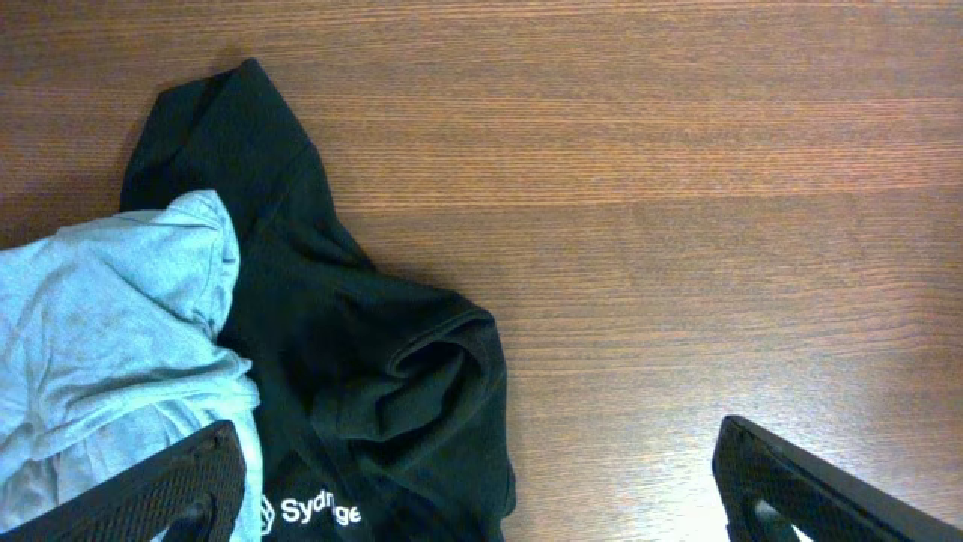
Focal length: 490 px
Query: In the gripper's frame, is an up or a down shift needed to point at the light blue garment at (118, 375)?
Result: Down.
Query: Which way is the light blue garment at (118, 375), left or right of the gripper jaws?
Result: Left.
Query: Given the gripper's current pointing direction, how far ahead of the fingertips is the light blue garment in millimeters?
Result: ~118 millimetres.
